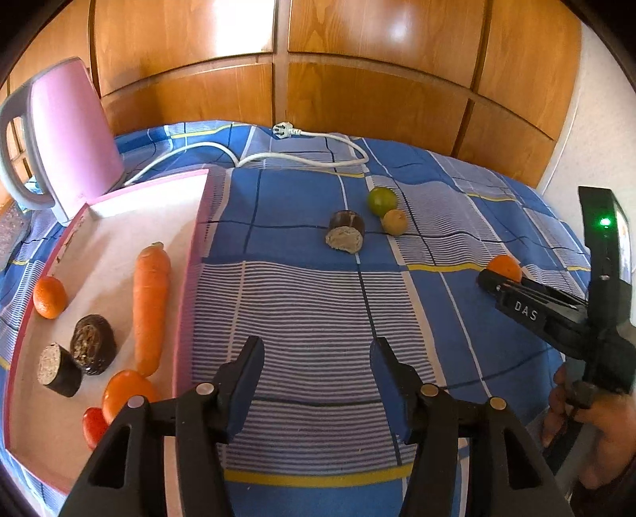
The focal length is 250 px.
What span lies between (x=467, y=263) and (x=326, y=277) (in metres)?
0.147

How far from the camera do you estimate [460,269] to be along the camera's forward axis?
204 mm

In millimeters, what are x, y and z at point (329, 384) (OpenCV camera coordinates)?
(8, 62, 131)

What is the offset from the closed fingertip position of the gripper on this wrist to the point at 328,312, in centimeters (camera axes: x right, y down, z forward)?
(0.9, -1.0, 3.3)

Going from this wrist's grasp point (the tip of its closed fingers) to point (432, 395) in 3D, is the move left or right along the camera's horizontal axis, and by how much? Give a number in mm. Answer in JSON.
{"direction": "right", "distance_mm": 41}

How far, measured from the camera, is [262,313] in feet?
0.523

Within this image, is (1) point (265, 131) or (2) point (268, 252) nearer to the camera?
(2) point (268, 252)

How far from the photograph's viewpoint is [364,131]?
1.300 feet

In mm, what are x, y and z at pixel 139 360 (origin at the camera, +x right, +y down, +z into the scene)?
(-97, 47, 103)

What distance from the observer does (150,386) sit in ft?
0.325

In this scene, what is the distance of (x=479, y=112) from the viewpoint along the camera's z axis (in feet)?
1.113

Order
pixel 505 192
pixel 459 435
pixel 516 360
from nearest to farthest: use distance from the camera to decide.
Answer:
pixel 459 435 < pixel 516 360 < pixel 505 192

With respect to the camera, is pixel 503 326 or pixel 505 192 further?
pixel 505 192

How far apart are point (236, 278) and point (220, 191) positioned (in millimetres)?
125

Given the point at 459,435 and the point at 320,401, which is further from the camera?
the point at 320,401

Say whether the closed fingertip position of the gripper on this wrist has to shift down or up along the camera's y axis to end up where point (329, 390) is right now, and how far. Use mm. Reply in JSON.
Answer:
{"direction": "down", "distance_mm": 30}

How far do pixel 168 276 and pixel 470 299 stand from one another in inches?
9.47

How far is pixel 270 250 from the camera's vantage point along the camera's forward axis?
0.198 metres

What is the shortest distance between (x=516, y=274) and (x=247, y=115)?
456 millimetres

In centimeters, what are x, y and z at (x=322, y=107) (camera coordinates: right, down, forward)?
(1.3, -29.9, 35.8)

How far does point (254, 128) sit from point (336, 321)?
1.143 feet

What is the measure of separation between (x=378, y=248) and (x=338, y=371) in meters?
0.120

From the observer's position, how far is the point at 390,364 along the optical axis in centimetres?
9.0

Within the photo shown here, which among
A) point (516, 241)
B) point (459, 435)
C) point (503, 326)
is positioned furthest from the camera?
point (516, 241)

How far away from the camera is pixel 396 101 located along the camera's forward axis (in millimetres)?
346

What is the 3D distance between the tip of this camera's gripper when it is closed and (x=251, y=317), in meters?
0.050

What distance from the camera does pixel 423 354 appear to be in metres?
0.147
